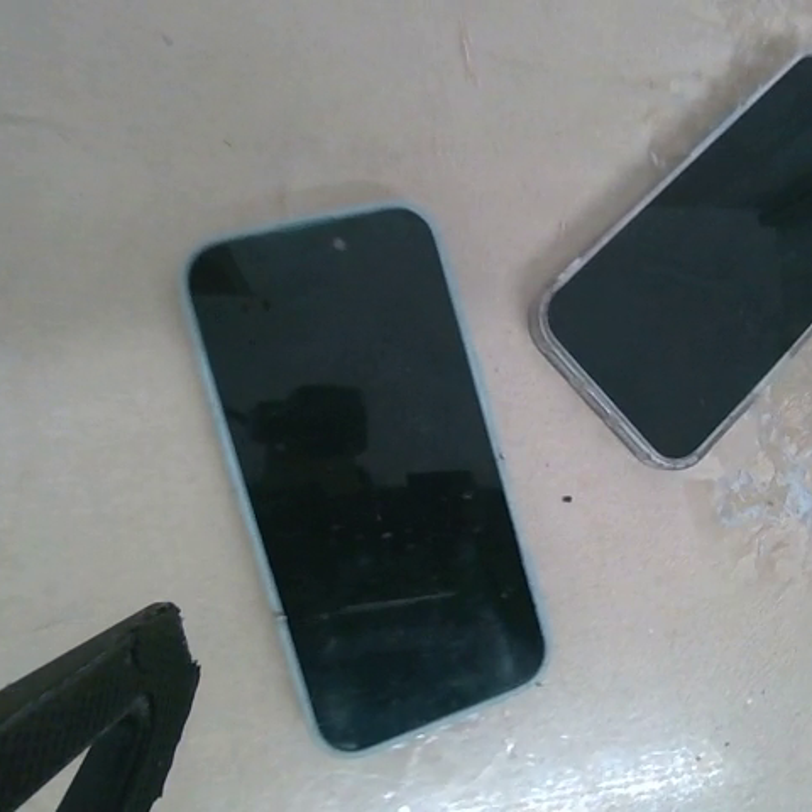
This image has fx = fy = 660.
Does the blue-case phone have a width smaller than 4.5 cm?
No

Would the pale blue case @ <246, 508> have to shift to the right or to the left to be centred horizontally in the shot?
Right

